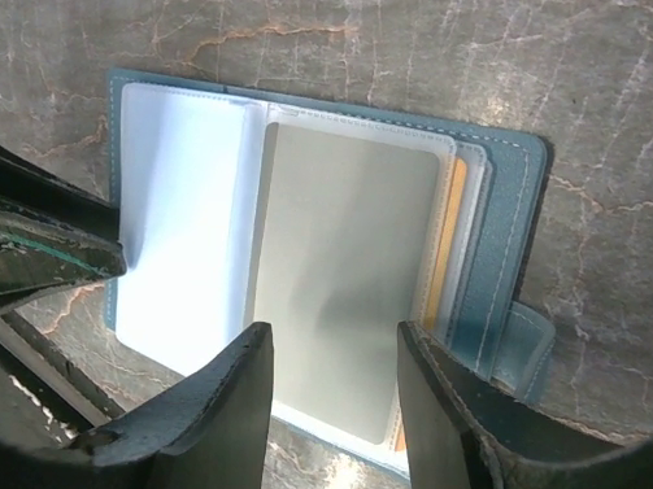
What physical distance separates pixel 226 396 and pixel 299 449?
10.5 cm

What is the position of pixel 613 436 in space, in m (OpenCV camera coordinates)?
(0.070, 0.047, 0.132)

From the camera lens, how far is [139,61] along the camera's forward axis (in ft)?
0.681

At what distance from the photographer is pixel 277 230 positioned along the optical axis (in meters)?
0.177

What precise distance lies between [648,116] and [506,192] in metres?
0.035

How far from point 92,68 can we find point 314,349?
14.2cm

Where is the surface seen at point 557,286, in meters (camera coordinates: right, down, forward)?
(0.057, 0.010, 0.135)

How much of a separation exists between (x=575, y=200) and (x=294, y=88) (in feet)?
0.287

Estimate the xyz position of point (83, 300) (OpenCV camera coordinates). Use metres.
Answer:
(-0.106, 0.024, 0.245)

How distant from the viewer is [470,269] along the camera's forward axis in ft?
0.480

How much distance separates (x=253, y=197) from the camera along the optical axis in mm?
180

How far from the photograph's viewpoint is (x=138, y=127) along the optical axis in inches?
8.06

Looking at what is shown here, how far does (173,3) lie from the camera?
0.195 metres

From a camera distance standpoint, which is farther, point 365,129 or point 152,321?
point 152,321

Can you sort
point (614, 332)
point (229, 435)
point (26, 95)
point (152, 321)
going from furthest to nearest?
point (26, 95)
point (152, 321)
point (614, 332)
point (229, 435)

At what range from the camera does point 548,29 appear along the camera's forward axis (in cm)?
13.1

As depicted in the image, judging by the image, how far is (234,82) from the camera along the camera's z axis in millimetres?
184

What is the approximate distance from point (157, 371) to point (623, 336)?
16.9 centimetres

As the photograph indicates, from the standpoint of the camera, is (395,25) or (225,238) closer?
(395,25)

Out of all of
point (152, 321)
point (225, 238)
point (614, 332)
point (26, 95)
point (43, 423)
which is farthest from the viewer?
point (43, 423)

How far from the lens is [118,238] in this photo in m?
0.216

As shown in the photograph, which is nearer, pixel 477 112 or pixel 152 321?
pixel 477 112

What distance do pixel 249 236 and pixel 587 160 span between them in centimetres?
10.3
